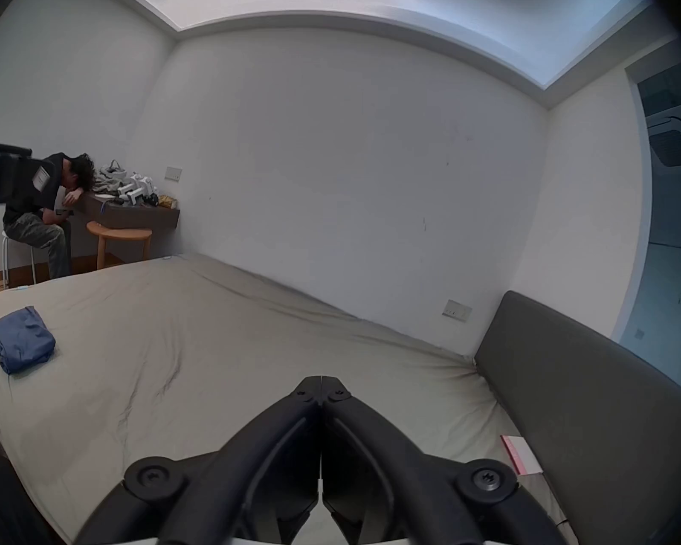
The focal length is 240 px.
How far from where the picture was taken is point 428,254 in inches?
53.27

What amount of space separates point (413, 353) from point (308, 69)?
6.186 ft

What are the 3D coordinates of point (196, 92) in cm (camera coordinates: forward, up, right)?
(133.9, 145.3, -111.4)

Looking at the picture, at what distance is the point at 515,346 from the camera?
0.997m

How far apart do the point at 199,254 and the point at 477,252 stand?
1797 millimetres

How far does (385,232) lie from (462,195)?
52.4cm

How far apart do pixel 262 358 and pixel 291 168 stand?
1115 mm

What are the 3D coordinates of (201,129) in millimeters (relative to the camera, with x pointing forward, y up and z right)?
(1386, 1069, -1005)

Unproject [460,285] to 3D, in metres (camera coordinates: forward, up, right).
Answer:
(1.351, -0.076, 0.727)

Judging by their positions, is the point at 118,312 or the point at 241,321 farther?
the point at 241,321

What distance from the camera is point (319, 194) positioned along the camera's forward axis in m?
1.374

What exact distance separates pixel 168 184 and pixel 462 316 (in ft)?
7.528

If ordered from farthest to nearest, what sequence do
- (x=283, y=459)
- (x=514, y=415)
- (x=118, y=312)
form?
(x=514, y=415) → (x=118, y=312) → (x=283, y=459)

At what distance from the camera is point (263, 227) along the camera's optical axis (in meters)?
1.444

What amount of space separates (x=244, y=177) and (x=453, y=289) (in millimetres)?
1487

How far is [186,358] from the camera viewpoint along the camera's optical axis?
58.2 centimetres

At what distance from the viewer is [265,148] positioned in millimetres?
1364

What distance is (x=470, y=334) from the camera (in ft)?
4.528

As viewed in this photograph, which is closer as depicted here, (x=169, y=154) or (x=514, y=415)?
(x=514, y=415)

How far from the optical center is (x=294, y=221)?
1415mm

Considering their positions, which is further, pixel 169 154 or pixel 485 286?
pixel 169 154

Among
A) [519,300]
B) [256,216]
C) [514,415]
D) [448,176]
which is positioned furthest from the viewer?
[256,216]

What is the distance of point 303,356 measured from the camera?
2.785 ft
